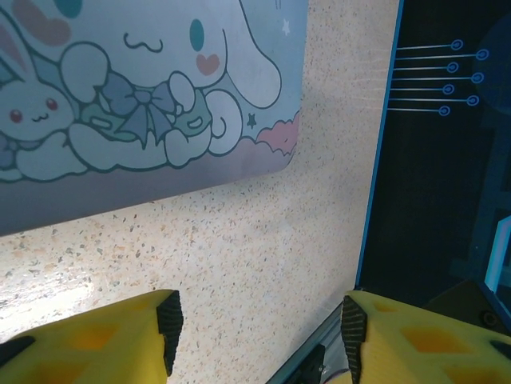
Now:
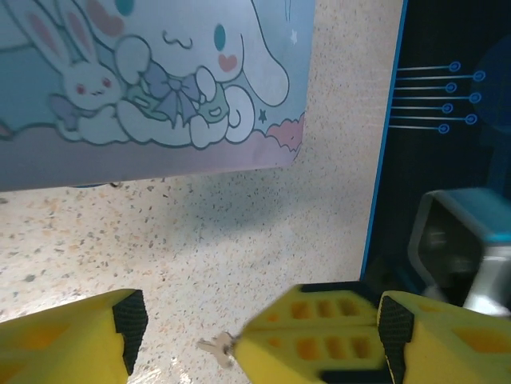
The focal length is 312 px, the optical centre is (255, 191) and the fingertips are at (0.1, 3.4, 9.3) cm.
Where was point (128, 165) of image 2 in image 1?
[89, 199]
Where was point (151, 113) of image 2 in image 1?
[114, 134]
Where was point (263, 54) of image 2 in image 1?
[251, 50]
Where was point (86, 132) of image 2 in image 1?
[29, 168]
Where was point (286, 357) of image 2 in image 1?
out of view
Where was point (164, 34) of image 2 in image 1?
[126, 38]
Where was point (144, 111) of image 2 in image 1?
[106, 133]
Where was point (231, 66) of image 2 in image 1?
[212, 68]
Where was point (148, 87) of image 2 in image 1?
[109, 104]
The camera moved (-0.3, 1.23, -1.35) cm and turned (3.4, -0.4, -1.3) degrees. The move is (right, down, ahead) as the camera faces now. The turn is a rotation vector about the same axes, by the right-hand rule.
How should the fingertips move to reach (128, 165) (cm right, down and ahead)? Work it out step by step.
Same point in image 1: (89, 199)
Lens distortion: small
Without the rotation = (89, 199) rotated by (-3.4, 0.4, 1.3) degrees = (91, 214)
Disparity in y = 214 - 165 = 49 px
Pixels from centre = 214 - 191 = 23 px
Depth = (focal length × move down - pixels from centre × move ahead) / disparity = (312 × 1.23 - 23 × (-1.35)) / 49 = (383.76 - (-31.05)) / 49 = 414.81 / 49 = 8.5 cm
Right of the camera = (x - centre x) × depth / focal length = (128 - 255) × 8.5 / 312 = -3.5 cm
Down from the camera = (y - centre y) × depth / focal length = (165 - 191) × 8.5 / 312 = -0.7 cm
From the fingertips = (right, down, depth) - fingertips = (-3.5, -0.7, 8.5) - (0.1, 3.4, 9.3) = (-3.6, -4.1, -0.8) cm
Between the fingers? no
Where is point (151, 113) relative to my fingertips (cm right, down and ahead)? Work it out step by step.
Same point in image 1: (114, 134)
Lens distortion: small
Without the rotation = (114, 134) rotated by (-3.4, 0.4, 1.3) degrees = (119, 150)
Disparity in y = 150 - 113 = 37 px
Pixels from centre = 150 - 191 = -41 px
Depth = (focal length × move down - pixels from centre × move ahead) / disparity = (312 × 1.23 - (-41) × (-1.35)) / 37 = (383.76 - 55.35) / 37 = 328.41 / 37 = 8.9 cm
Right of the camera = (x - centre x) × depth / focal length = (151 - 255) × 8.9 / 312 = -3.0 cm
Down from the camera = (y - centre y) × depth / focal length = (113 - 191) × 8.9 / 312 = -2.2 cm
From the fingertips = (right, down, depth) - fingertips = (-3.0, -2.2, 8.9) - (0.1, 3.4, 9.3) = (-3.1, -5.6, -0.4) cm
Between the fingers? no
